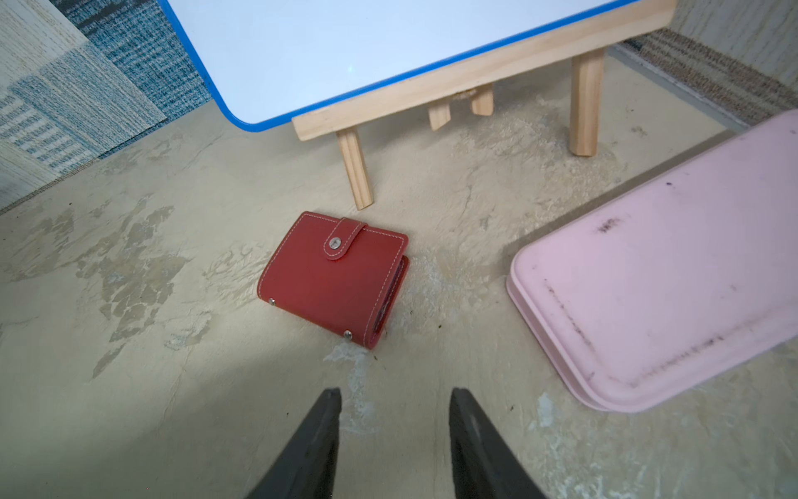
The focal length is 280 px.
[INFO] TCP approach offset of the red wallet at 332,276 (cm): 11.6
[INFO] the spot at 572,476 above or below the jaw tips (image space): below
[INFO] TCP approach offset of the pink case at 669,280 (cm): 5.9
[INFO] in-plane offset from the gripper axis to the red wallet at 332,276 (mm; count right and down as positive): [-48, 25]
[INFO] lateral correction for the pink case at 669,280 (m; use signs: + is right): 0.140
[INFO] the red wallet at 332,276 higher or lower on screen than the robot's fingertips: higher
